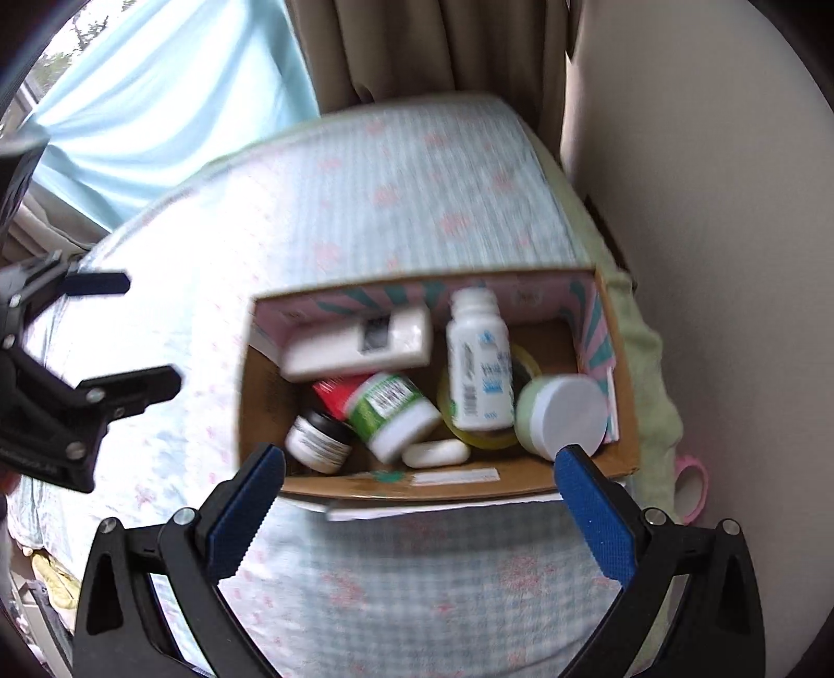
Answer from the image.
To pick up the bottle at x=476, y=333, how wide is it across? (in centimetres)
About 4.7 cm, judging by the image.

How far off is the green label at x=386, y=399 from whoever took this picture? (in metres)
Around 0.254 m.

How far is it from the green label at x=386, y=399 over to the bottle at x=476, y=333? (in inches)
Close to 3.4 in.

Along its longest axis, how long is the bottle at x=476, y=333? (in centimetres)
It's 11.0 cm long.

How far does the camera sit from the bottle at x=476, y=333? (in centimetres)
Approximately 23.6 cm.

